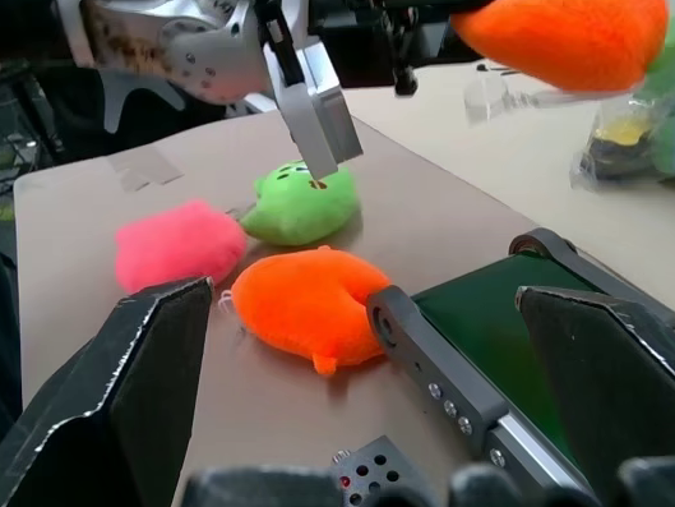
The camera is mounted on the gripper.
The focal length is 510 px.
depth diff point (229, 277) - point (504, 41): 16.9 centimetres
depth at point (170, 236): 36.1 centimetres
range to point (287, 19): 23.9 centimetres
